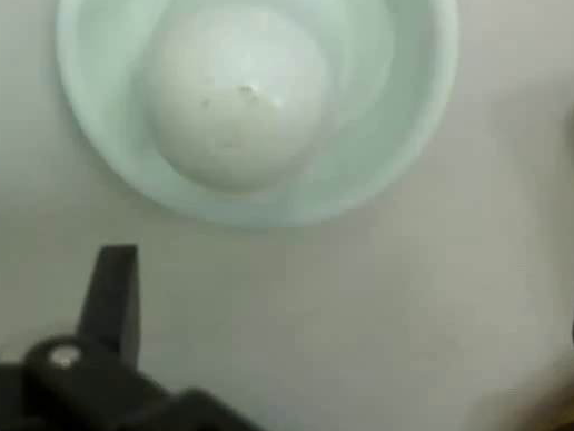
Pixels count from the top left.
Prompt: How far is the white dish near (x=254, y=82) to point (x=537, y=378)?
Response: about 16.5 centimeters

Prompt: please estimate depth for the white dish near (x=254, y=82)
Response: about 16.4 centimeters

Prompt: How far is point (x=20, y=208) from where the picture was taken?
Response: about 25.7 centimeters

